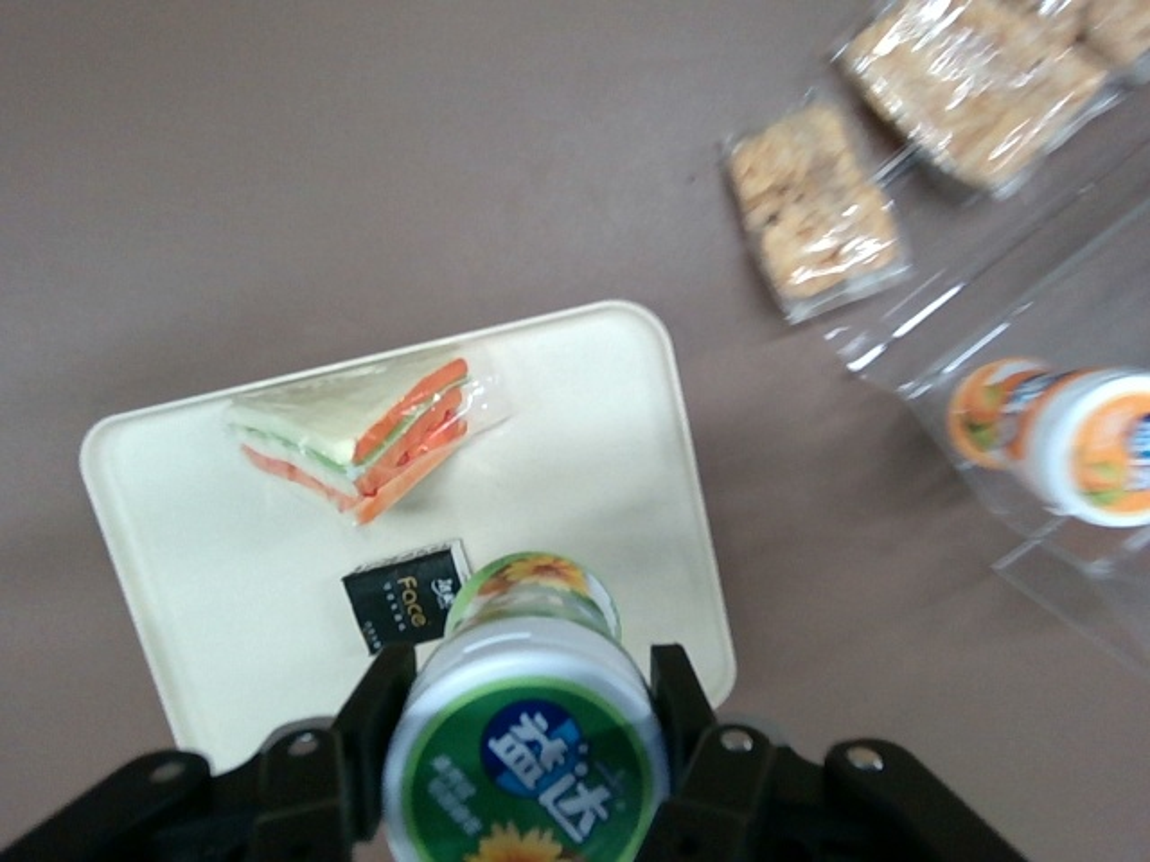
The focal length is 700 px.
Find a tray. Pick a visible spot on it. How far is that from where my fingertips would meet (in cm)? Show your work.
Where the fingertips would meet: pixel (539, 669), depth ≈ 15.5 cm
Tray: pixel (229, 561), depth ≈ 45.1 cm
Forward = object depth − fingertip depth = 45.1 − 15.5 = 29.6 cm
Right of the fingertips ≈ -22.2 cm
Down from the fingertips ≈ 3.1 cm
Total distance = √(forward² + right² + down²) = √(29.6² + (-22.2)² + 3.1²) = 37.1 cm
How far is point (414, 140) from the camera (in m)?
0.400
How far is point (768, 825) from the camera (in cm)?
9.3
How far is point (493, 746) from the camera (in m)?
0.120
